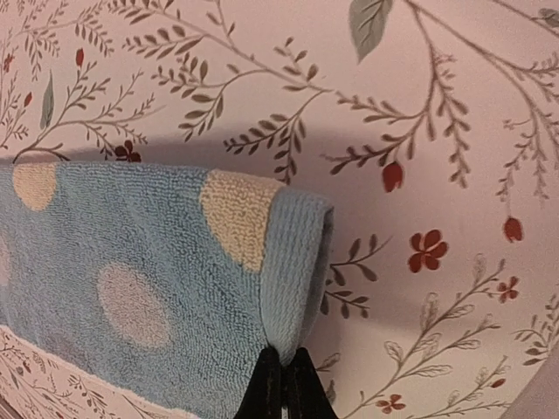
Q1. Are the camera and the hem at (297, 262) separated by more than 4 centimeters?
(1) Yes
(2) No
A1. (1) Yes

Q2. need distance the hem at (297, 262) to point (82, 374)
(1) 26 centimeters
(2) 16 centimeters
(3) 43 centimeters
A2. (2) 16 centimeters

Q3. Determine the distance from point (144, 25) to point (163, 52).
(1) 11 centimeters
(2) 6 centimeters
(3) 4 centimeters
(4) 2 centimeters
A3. (4) 2 centimeters

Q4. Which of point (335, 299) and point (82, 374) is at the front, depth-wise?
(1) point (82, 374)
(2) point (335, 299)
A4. (2) point (335, 299)

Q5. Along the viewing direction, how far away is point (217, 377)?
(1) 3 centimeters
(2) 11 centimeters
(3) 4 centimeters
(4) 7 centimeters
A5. (2) 11 centimeters

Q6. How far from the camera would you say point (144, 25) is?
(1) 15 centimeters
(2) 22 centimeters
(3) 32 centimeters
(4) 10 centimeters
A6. (4) 10 centimeters

